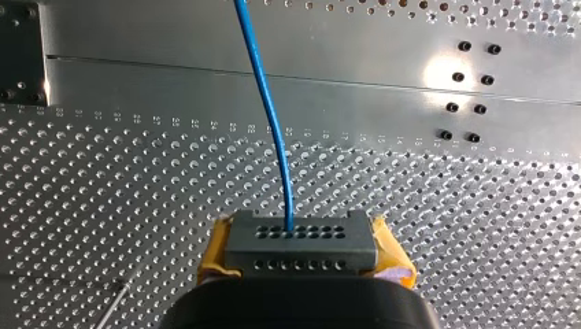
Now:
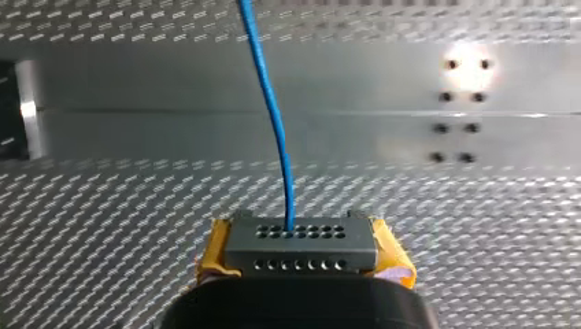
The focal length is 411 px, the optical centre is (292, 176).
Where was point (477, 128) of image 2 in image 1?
[484, 109]
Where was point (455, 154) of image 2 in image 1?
[461, 133]
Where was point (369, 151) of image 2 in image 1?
[381, 124]
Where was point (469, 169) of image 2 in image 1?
[474, 148]
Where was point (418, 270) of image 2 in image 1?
[418, 246]
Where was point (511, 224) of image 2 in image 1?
[510, 205]
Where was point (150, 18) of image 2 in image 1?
out of view
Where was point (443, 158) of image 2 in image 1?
[450, 136]
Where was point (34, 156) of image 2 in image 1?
[49, 105]
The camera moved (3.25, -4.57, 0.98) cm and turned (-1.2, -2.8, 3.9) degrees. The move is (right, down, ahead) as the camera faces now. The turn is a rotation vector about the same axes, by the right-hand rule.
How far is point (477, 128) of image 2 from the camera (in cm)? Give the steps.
Same point in image 1: (484, 109)
Lens distortion: small
Corrected for the turn = (484, 109) rotated by (1.2, 2.8, -3.9) degrees = (504, 84)
Parallax in y = 84 - 128 = -44 px
Pixels from centre = 84 - 176 = -92 px
Depth = (focal length × move down - pixels from centre × move ahead) / parallax = (411 × (-4.57) - (-92) × 0.98) / (-44) = (-1878.27 - (-90.16)) / (-44) = -1788.11 / (-44) = 40.6 cm
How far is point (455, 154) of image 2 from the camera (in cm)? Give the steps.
Same point in image 1: (461, 133)
Lens distortion: small
Corrected for the turn = (461, 133) rotated by (1.2, 2.8, -3.9) degrees = (482, 111)
Parallax in y = 111 - 154 = -43 px
Pixels from centre = 111 - 176 = -65 px
Depth = (focal length × move down - pixels from centre × move ahead) / parallax = (411 × (-4.57) - (-65) × 0.98) / (-43) = (-1878.27 - (-63.7)) / (-43) = -1814.57 / (-43) = 42.2 cm
